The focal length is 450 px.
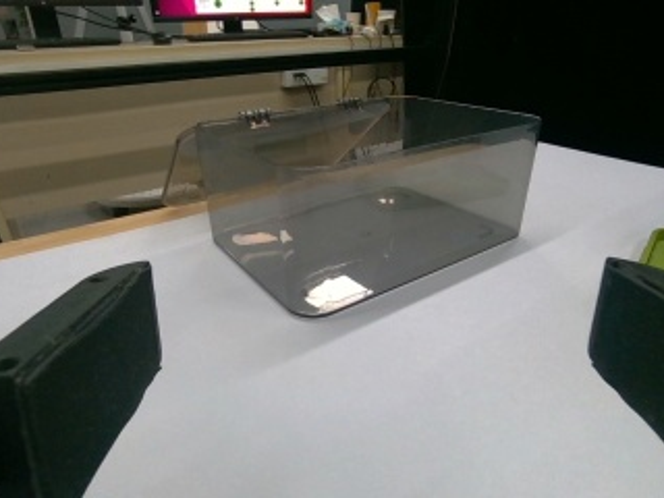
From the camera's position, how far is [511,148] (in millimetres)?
331

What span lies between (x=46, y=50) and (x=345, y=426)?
1.387 metres

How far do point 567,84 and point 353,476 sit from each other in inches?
55.58

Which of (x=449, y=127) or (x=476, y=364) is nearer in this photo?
(x=476, y=364)

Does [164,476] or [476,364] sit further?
[476,364]

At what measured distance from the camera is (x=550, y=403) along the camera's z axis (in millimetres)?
219

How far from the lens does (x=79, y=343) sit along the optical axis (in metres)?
0.065

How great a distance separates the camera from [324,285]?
10.87 inches

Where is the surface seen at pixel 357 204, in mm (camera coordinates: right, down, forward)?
(15, -26, 265)

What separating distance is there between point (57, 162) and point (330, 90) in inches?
37.42

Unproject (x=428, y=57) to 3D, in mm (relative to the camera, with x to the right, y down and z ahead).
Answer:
(324, -645, 1510)

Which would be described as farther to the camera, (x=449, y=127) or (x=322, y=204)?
(x=449, y=127)

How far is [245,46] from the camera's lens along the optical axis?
144.8 centimetres

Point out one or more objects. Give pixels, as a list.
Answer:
- clear smoky plastic box (374,208)

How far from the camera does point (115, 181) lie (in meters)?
1.385

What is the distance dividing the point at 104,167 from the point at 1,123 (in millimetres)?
273

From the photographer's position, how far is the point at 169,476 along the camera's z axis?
0.186 m

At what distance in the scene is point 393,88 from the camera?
1.832 meters
